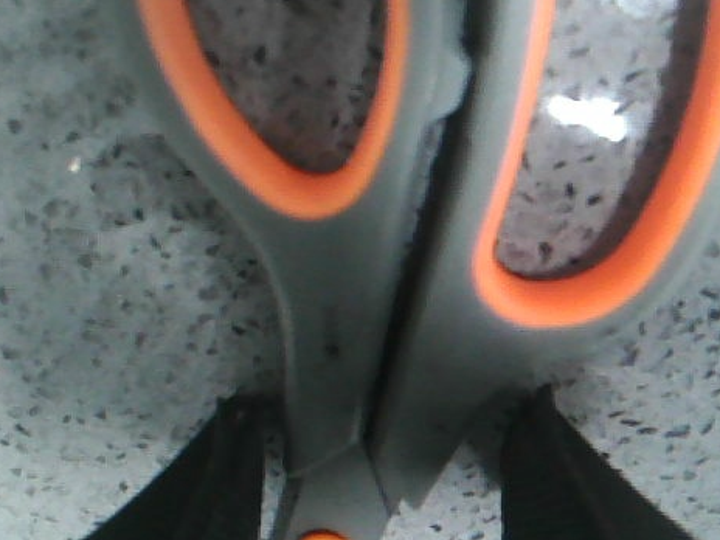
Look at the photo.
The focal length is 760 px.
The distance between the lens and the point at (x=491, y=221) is 0.10 meters.
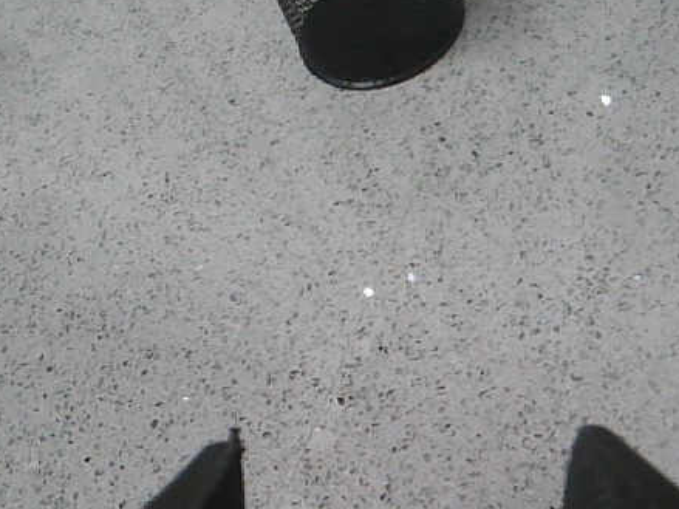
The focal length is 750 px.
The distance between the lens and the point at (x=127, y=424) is 0.30 meters.
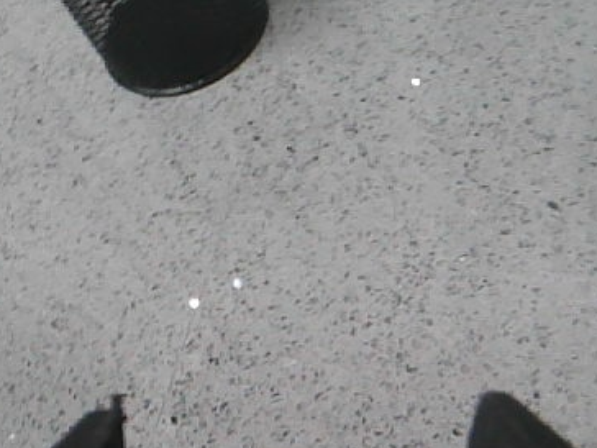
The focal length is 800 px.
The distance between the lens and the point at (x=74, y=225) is 0.34 meters.
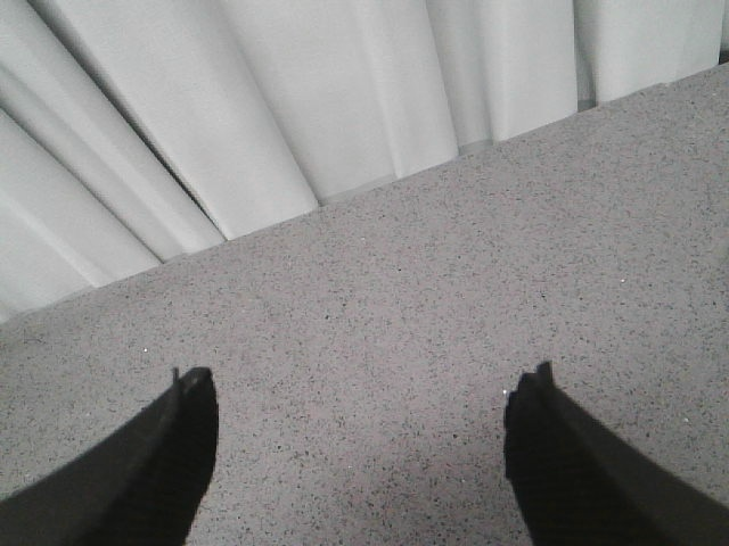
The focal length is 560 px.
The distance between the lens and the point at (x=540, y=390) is 0.10 meters.
